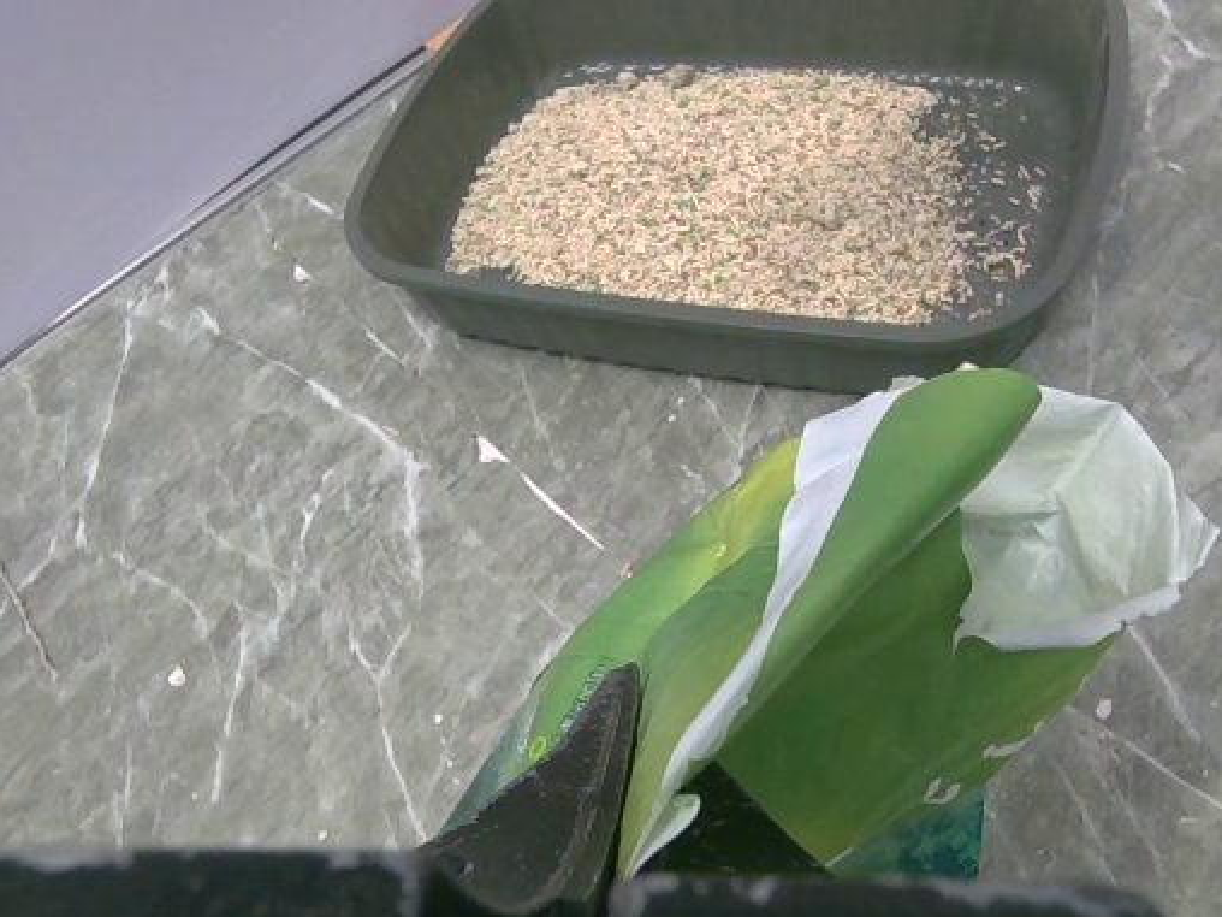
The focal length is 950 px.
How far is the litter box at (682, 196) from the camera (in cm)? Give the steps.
Real span ≈ 35.3 cm
Edge pixels: (352, 196), (1105, 196)
Span in the image = 1105 - 352 = 753 px
Distance from the camera = focal length * real span / span in the image = 950 * 35.3 / 753 = 44.5 cm
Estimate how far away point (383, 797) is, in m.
0.385
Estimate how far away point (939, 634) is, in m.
0.157
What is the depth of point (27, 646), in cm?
45.7
